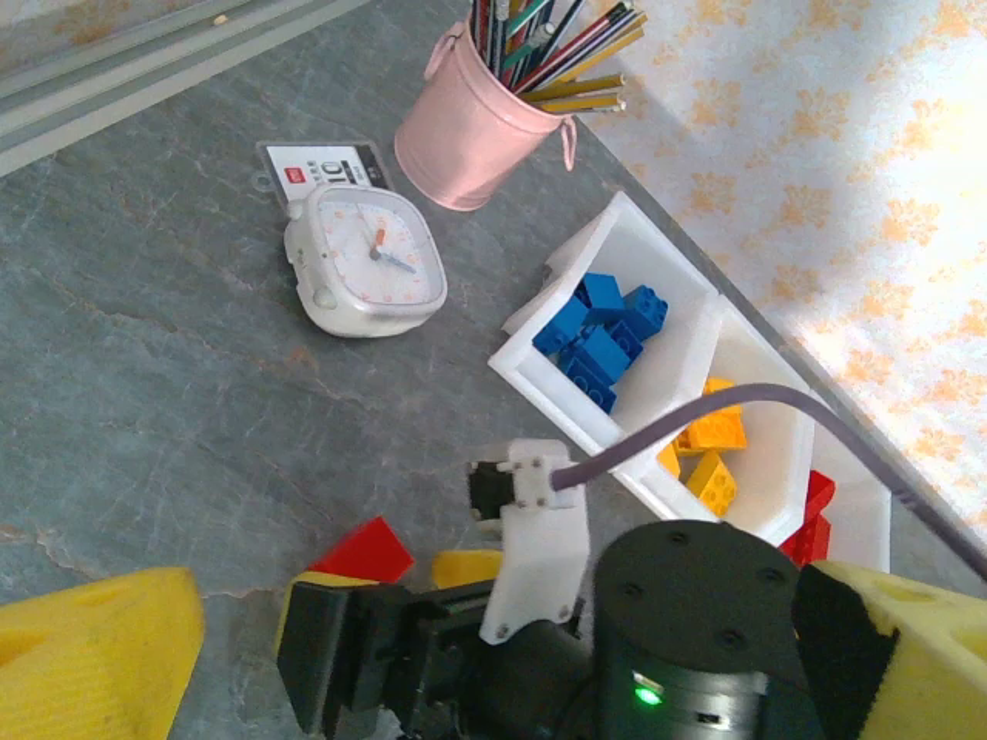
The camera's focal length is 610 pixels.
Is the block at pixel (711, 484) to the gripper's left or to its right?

right

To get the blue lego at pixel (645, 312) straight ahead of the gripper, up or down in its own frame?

down

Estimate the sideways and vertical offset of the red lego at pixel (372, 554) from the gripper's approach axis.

left: 6.2 cm and down: 14.6 cm

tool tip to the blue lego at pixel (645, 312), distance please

43.3 cm

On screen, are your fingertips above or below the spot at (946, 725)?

above

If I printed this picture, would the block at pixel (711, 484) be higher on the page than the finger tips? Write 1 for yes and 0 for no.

1

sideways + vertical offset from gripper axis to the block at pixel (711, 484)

right: 17.0 cm and down: 21.3 cm

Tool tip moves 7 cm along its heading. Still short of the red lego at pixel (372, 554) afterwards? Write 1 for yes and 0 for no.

1

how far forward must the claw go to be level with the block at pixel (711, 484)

31.9 cm

